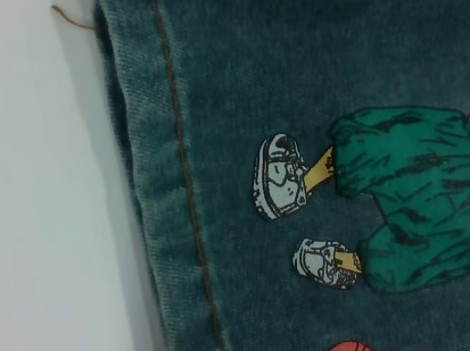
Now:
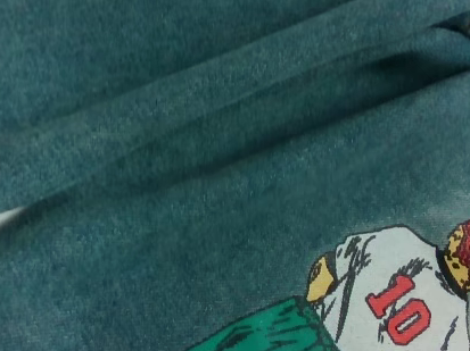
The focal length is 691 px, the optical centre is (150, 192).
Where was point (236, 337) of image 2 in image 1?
[409, 118]
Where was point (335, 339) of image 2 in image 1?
out of view
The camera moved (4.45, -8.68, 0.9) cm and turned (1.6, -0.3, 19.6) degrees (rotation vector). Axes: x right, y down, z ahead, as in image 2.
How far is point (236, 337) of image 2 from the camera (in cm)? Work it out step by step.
In image 1: (409, 118)
Lens distortion: small
With the camera's turn undone = (409, 118) rotated by (-1.6, 0.3, -19.6) degrees = (375, 54)
Parallax in y = 54 - 337 = -283 px
Pixels from centre = 54 - 192 = -138 px
Depth = (focal length * move down - pixels from centre * move ahead) / parallax = (691 * (-8.68) - (-138) * 0.9) / (-283) = (-5997.88 - (-124.2)) / (-283) = -5873.68 / (-283) = 20.8 cm
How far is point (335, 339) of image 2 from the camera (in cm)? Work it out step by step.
In image 1: out of view, so can't triangulate
Depth by eye ~ 21.9 cm
